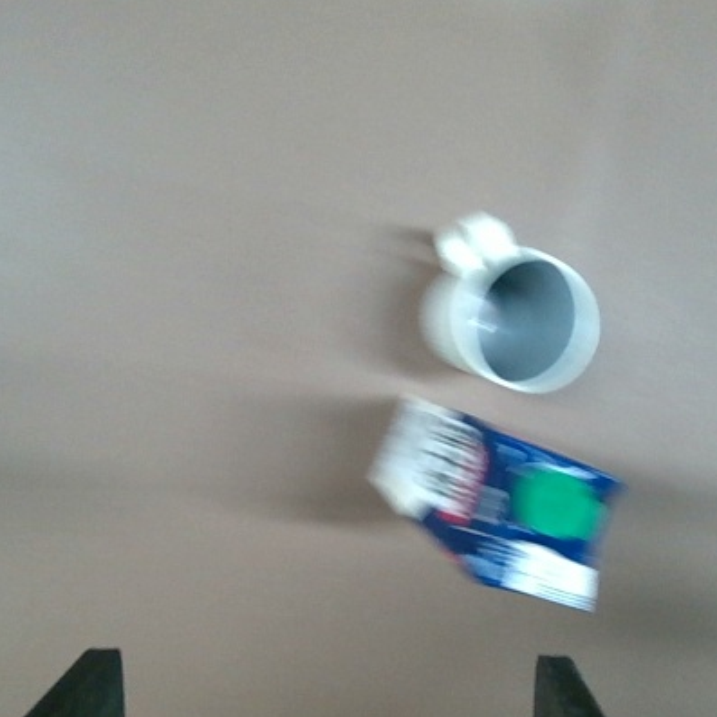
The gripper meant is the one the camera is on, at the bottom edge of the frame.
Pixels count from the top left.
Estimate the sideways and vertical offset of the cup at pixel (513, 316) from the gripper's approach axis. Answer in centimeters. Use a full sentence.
To line the gripper up with the cup at pixel (513, 316) in its own frame, it should move 11.3 centimeters to the right and 11.3 centimeters up.
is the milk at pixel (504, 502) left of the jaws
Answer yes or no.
no
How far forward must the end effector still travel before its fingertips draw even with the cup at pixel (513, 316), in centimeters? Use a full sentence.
The forward distance from the fingertips along the gripper's pointing direction to the cup at pixel (513, 316) is 36.3 centimeters.
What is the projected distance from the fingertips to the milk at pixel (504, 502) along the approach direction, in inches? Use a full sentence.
In the gripper's forward direction, the gap from the tips to the milk at pixel (504, 502) measures 8.3 inches.
